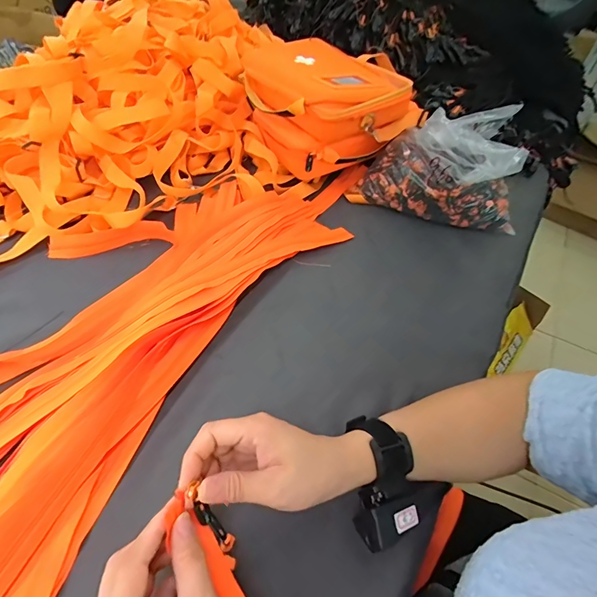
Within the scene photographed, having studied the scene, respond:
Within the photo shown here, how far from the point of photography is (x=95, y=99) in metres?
0.610

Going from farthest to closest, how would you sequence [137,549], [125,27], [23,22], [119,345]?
[23,22], [125,27], [119,345], [137,549]

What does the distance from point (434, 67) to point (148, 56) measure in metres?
0.504

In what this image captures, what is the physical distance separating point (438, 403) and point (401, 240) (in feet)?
0.968

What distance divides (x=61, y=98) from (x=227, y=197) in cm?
27.9

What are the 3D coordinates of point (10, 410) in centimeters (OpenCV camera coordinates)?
(-29.4, 11.4, 38.4)

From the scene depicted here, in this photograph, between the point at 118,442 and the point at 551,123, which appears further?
the point at 551,123

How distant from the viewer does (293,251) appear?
21.53 inches

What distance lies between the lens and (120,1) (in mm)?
728

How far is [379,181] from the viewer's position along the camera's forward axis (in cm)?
60.5

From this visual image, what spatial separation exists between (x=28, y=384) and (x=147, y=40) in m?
0.585

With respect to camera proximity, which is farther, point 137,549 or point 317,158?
point 317,158

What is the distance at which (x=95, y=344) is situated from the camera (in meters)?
0.441

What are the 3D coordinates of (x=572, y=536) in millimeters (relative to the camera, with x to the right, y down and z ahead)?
(184, 159, 252)

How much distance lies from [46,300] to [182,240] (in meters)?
0.194

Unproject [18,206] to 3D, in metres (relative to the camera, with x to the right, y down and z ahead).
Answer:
(-0.424, -0.140, 0.569)

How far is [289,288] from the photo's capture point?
532 mm

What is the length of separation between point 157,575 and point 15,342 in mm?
341

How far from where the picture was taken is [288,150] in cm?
62.1

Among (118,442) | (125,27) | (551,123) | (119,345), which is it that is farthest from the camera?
(551,123)

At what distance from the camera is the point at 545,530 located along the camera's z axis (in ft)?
0.890

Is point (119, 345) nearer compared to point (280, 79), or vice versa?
point (119, 345)

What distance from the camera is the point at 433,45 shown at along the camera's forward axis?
66.0cm
